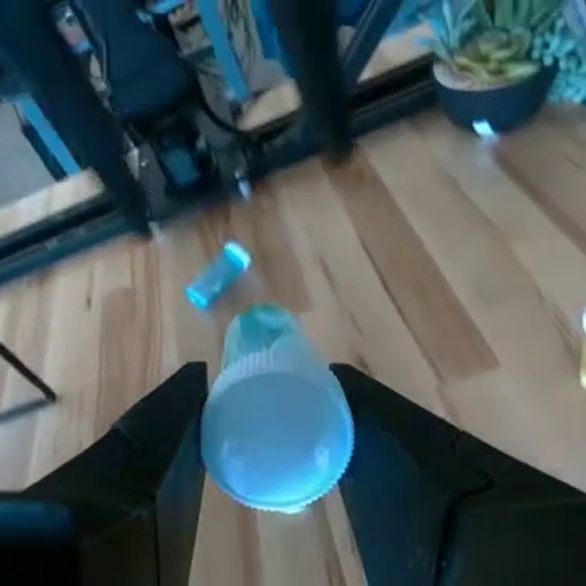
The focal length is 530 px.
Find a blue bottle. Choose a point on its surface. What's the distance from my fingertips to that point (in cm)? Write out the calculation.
Where the fingertips would meet: pixel (277, 389), depth ~ 11.0 cm
Blue bottle: pixel (218, 277), depth ~ 46.4 cm
Forward = object depth - fingertip depth = 46.4 - 11.0 = 35.4 cm
Right of the fingertips ~ -1.8 cm
Down from the fingertips ~ -3.7 cm
Total distance = sqrt(forward**2 + right**2 + down**2) = sqrt(35.4**2 + (-1.8)**2 + (-3.7)**2) = 35.6 cm
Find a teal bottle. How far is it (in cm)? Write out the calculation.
Position in the image: (275, 417)
Edges: (209, 391), (354, 433)
Span in the image = sqrt((354 - 209)**2 + (433 - 391)**2) = 151 px
Physical span ~ 2.4 cm
Distance = focal length * physical span / span in the image = 530 * 2.4 / 151 = 8.4 cm
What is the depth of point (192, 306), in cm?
47.4
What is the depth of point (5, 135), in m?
3.485
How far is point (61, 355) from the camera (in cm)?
49.8
